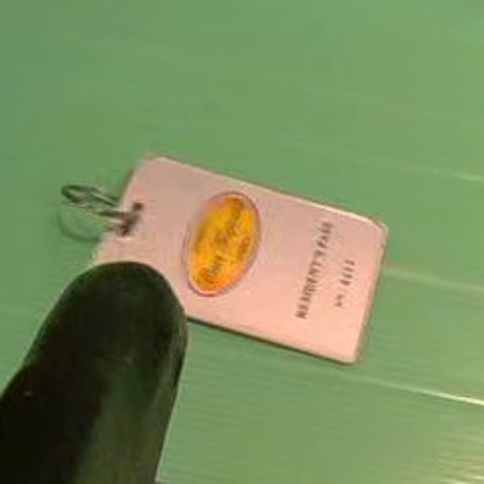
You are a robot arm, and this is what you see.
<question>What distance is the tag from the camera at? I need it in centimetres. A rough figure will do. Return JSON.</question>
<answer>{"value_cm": 22}</answer>
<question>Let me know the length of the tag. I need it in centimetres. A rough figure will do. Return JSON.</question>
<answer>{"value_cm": 7}</answer>
